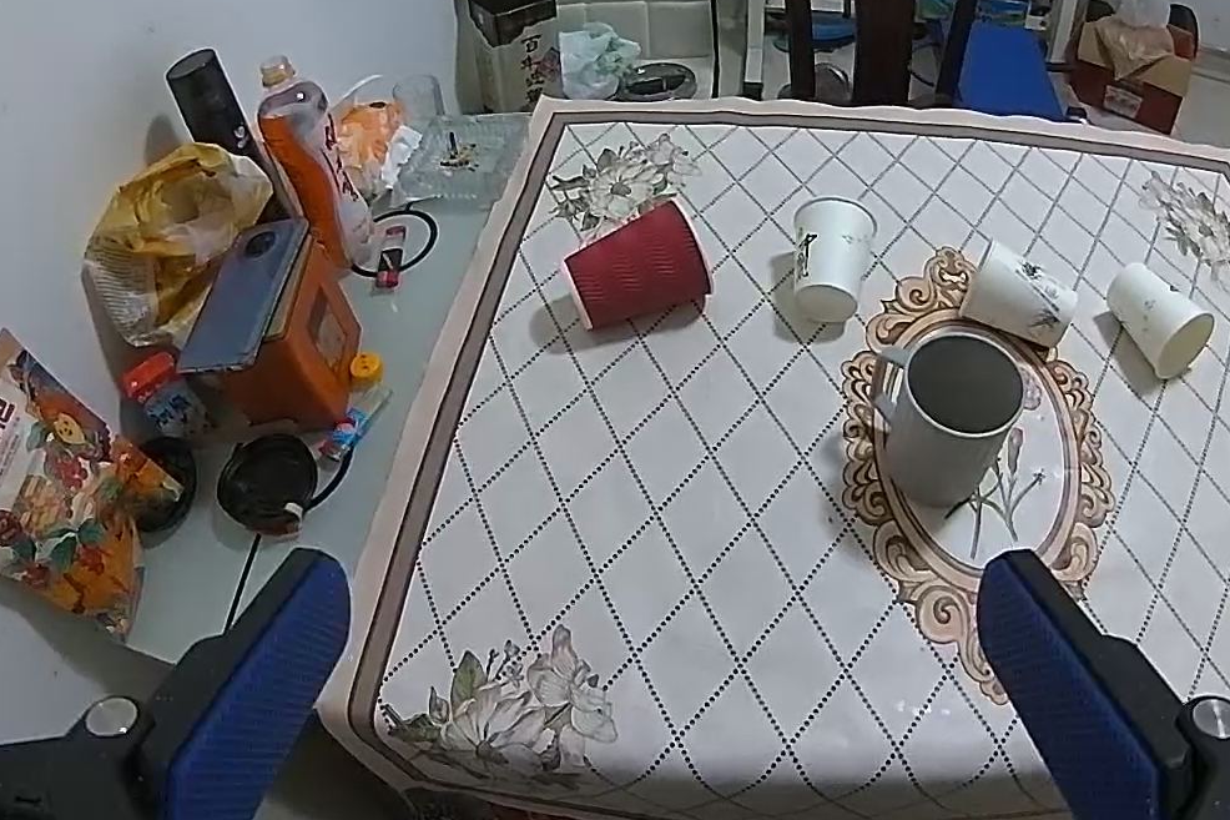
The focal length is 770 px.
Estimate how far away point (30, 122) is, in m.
0.426
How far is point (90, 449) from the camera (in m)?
0.462
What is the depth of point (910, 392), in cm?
48.9
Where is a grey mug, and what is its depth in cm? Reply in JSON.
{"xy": [947, 398], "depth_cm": 49.5}
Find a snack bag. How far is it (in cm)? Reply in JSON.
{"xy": [31, 494], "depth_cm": 40.1}
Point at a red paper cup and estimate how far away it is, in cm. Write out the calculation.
Location: (641, 268)
Edge pixels: (573, 294), (697, 244)
Span in the image = √((697 - 573)² + (294 - 244)²) = 134 px
True span ≈ 10.4 cm
Depth = focal length · true span / span in the image = 770 · 10.4 / 134 = 59.8 cm
